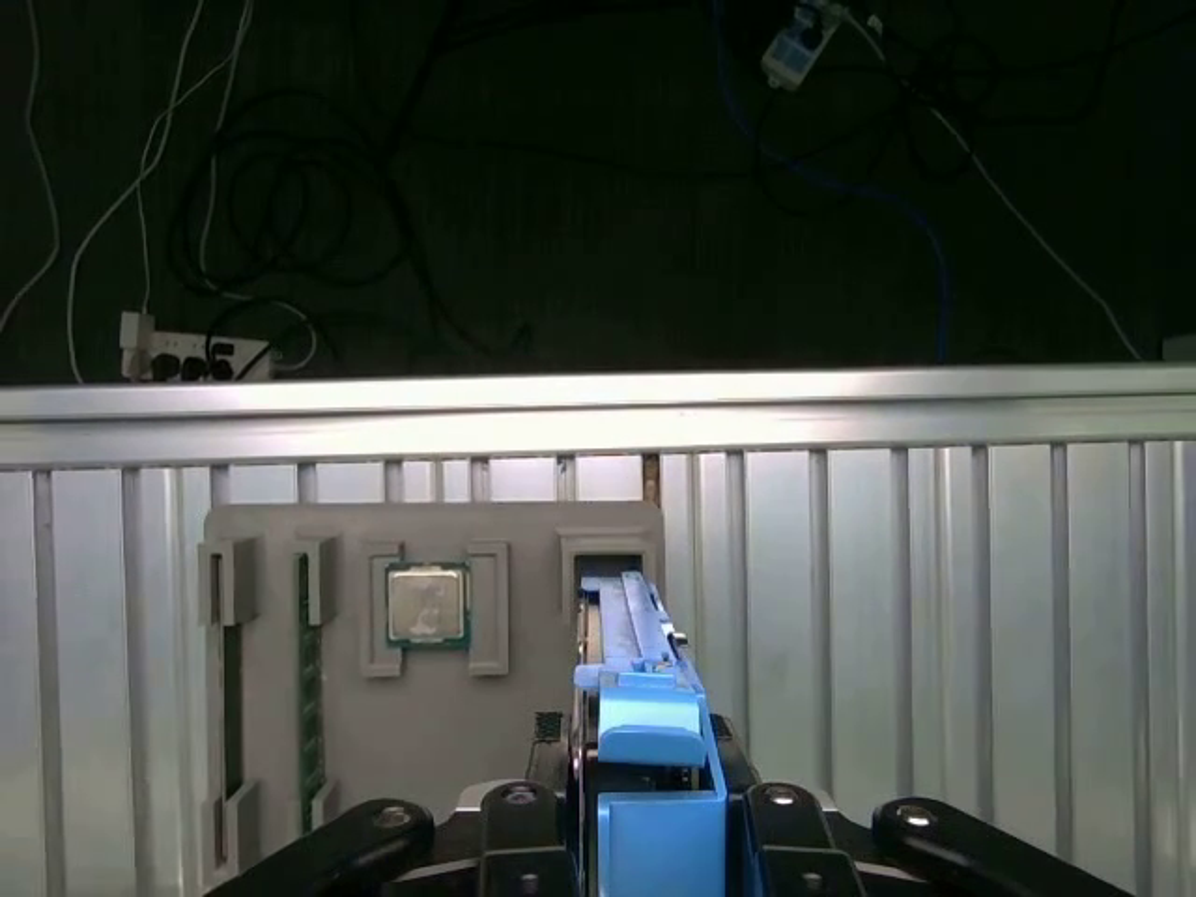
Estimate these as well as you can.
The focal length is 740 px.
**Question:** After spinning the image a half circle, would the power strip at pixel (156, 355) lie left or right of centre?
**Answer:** Right

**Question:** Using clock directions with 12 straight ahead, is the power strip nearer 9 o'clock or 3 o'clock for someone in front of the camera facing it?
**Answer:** 3 o'clock

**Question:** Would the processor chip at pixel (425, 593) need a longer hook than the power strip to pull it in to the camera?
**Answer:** No

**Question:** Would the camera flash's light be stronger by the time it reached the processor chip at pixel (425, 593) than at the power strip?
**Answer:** Yes

